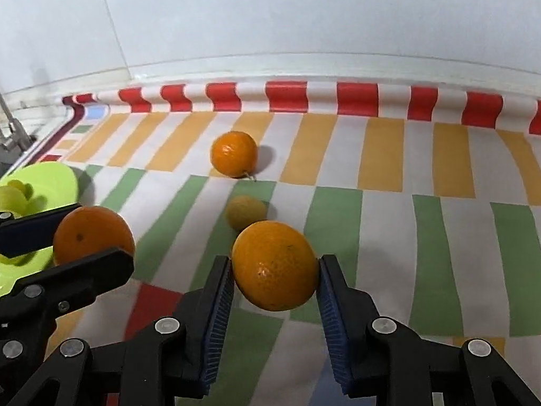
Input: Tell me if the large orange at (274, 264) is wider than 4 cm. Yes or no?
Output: No
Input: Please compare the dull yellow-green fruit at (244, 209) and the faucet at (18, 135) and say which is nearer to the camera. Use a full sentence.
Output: Of the faucet at (18, 135) and the dull yellow-green fruit at (244, 209), the one nearer the lens is the dull yellow-green fruit.
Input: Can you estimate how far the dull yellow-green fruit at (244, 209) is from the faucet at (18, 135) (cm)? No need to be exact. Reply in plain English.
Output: Straight-line distance, the faucet at (18, 135) to the dull yellow-green fruit at (244, 209): 46 cm.
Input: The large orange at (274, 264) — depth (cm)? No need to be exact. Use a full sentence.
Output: The range from the camera to the large orange at (274, 264) is 11 cm.
